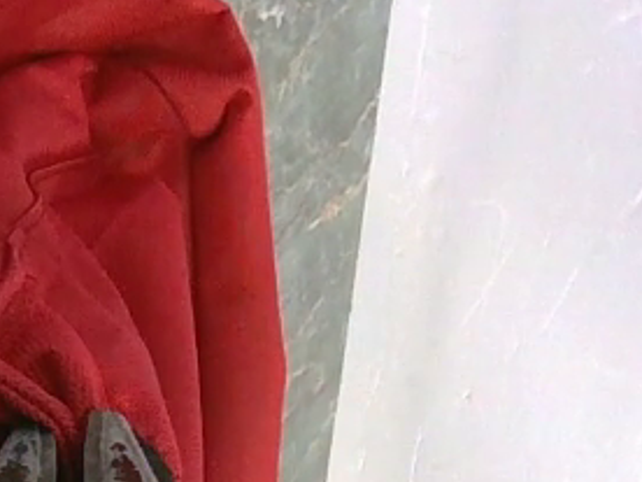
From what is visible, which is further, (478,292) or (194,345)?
(478,292)

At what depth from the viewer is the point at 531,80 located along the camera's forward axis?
55.1 cm

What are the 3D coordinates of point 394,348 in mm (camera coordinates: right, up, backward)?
(40, -63, -607)

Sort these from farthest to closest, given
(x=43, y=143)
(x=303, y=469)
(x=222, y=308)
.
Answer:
(x=303, y=469), (x=222, y=308), (x=43, y=143)

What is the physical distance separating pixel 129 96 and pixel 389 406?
0.40 meters

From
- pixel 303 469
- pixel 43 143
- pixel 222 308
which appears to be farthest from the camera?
pixel 303 469

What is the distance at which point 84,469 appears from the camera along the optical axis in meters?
0.12

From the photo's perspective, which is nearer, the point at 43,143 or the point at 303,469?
the point at 43,143

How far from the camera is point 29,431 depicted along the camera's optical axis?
128 millimetres

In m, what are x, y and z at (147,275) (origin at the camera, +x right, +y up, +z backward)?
(-0.040, -0.008, -0.228)

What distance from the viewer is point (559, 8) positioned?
540 millimetres

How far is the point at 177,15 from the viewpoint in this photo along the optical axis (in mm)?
252

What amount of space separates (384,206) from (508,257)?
70mm

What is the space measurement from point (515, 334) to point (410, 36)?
0.557 feet

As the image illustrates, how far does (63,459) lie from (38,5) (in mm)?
122

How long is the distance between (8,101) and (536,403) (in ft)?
1.41

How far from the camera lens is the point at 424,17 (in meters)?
0.56

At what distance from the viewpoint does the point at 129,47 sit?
0.25 metres

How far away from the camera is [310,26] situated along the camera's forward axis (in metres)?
0.46

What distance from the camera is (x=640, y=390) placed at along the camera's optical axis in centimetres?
56.3

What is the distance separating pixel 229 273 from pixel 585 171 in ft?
1.07

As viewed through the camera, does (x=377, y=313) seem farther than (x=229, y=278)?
Yes

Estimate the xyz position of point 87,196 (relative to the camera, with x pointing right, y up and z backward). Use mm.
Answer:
(-55, 11, -232)
